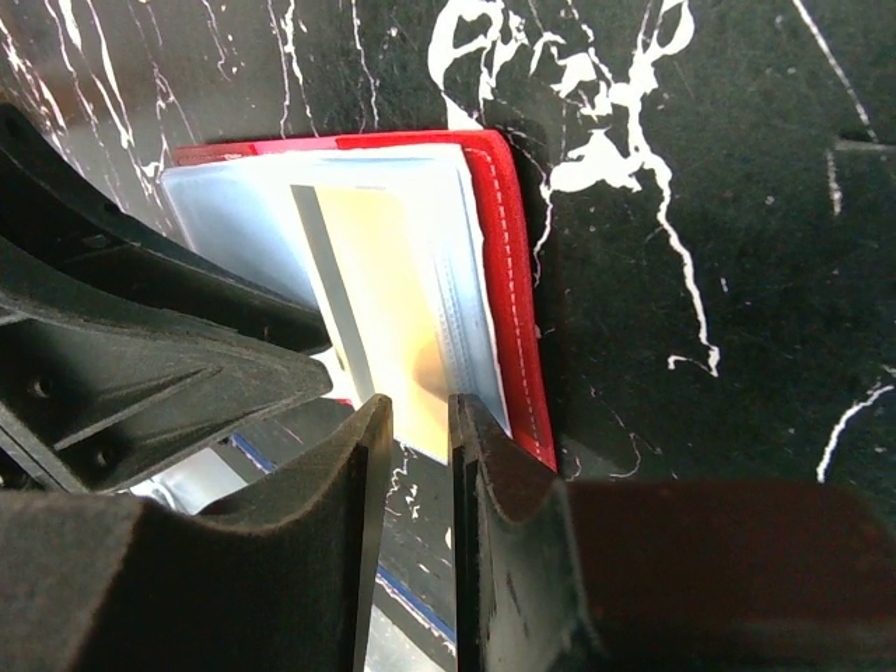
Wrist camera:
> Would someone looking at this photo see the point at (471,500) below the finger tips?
yep
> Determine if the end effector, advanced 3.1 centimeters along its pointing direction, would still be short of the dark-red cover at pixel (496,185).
nope
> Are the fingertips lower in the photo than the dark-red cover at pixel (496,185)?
yep
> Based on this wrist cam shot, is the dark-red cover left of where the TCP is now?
nope
